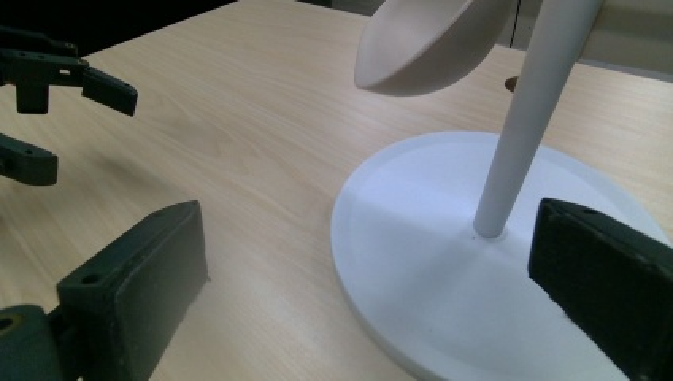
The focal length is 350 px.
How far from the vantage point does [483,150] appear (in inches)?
11.09

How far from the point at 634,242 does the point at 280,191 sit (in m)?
0.24

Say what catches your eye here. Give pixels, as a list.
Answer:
- spoon bowl (421, 48)

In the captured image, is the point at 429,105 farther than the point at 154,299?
Yes

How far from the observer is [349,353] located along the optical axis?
0.19m

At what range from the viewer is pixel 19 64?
0.771 feet

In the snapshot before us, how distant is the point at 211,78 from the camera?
1.419ft

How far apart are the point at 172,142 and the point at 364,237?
8.87 inches

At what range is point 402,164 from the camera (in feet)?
0.91

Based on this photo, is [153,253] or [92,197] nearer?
[153,253]

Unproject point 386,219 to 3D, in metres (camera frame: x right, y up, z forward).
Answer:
(0.035, -0.021, 0.238)

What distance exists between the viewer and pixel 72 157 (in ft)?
1.09

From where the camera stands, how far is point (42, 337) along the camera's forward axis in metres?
0.05

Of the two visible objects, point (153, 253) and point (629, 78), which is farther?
point (629, 78)

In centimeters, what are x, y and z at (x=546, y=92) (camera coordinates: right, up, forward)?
(9.2, 4.2, 14.9)

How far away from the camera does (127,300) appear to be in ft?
0.20

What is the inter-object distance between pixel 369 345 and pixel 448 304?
1.96 inches

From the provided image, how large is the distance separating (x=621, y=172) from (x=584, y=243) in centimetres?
26.0
